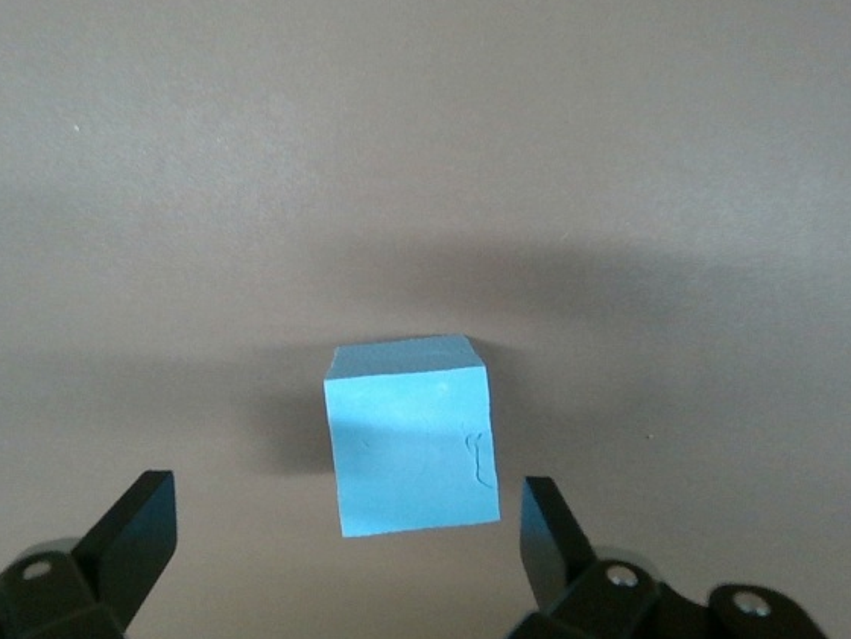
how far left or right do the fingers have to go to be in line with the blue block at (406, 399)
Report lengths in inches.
Right 0.7 in.
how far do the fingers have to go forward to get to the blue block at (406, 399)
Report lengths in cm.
4.6 cm.
